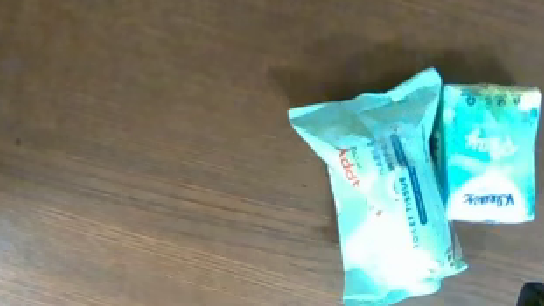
<question>So is the surface at (354, 285) further from the camera than 50 cm, would you say?</question>
<answer>No.</answer>
<question>Estimate how far the surface at (228, 133) lies from the surface at (327, 70) in the physical scene. In cm, please. Just the number.</question>
<answer>7.1</answer>
<question>How far would I have to move to get from the surface at (128, 125) to the surface at (90, 205) in a straight line (cm)? Just the number.</question>
<answer>5.6</answer>
<question>how far away is the surface at (228, 133) from the camera in this shot
In cm, please. Just the number.</question>
<answer>34.4</answer>
<question>how far away is the surface at (128, 125) from the camera in this shot
In cm, please. Just the number.</question>
<answer>34.2</answer>
<question>camera to the surface at (327, 70) distance pls
In cm, please. Just the number.</question>
<answer>33.9</answer>
<question>distance camera the surface at (144, 49)
In cm, please. Just the number.</question>
<answer>33.4</answer>
